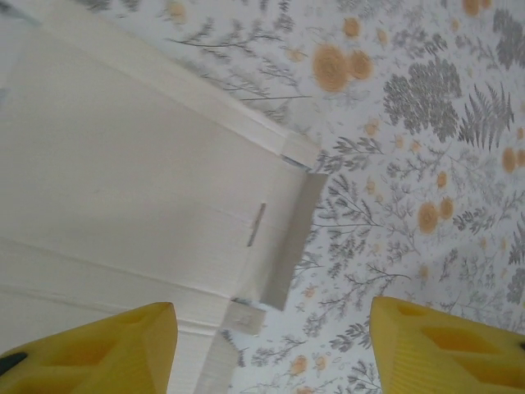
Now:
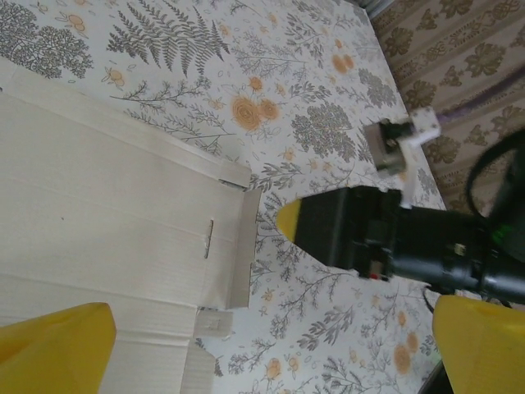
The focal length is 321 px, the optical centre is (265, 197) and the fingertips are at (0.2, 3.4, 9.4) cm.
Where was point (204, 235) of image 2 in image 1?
[251, 221]
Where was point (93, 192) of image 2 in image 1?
[134, 163]
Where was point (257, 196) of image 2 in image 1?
[322, 179]
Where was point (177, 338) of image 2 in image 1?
[204, 327]
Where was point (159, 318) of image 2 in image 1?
[188, 305]
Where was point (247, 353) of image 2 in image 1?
[274, 347]
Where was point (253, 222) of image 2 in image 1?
[310, 210]
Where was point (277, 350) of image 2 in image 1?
[307, 348]
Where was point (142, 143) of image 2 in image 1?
[196, 104]
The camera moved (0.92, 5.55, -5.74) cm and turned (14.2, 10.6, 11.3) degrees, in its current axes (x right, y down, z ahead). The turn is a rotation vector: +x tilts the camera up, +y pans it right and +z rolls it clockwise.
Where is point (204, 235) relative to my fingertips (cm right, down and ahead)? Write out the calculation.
Same point in image 1: (251, 221)
Lens distortion: small
With the camera's turn undone = (251, 221) rotated by (-14.2, -10.6, -11.3) degrees = (202, 314)
Parallax in y = 314 - 235 = 79 px
Pixels from centre = 314 - 197 = 117 px
Depth = (focal length * move down - pixels from centre * move ahead) / parallax = (321 * 5.55 - 117 * (-5.74)) / 79 = (1781.55 - (-671.58)) / 79 = 2453.13 / 79 = 31.1 cm
Right of the camera = (x - centre x) * depth / focal length = (204 - 265) * 31.1 / 321 = -5.9 cm
Down from the camera = (y - centre y) * depth / focal length = (235 - 197) * 31.1 / 321 = 3.7 cm
From the fingertips = (right, down, depth) - fingertips = (-5.9, 3.7, 31.1) - (0.2, 3.4, 9.4) = (-6.1, 0.3, 21.7) cm
Between the fingers? no
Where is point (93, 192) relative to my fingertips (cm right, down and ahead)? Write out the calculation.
Same point in image 1: (134, 163)
Lens distortion: small
With the camera's turn undone = (134, 163) rotated by (-14.2, -10.6, -11.3) degrees = (59, 279)
Parallax in y = 279 - 192 = 87 px
Pixels from centre = 279 - 197 = 82 px
Depth = (focal length * move down - pixels from centre * move ahead) / parallax = (321 * 5.55 - 82 * (-5.74)) / 87 = (1781.55 - (-470.68)) / 87 = 2252.23 / 87 = 25.9 cm
Right of the camera = (x - centre x) * depth / focal length = (93 - 265) * 25.9 / 321 = -13.9 cm
Down from the camera = (y - centre y) * depth / focal length = (192 - 197) * 25.9 / 321 = -0.4 cm
From the fingertips = (right, down, depth) - fingertips = (-13.9, -0.4, 25.9) - (0.2, 3.4, 9.4) = (-14.1, -3.8, 16.5) cm
Between the fingers? no
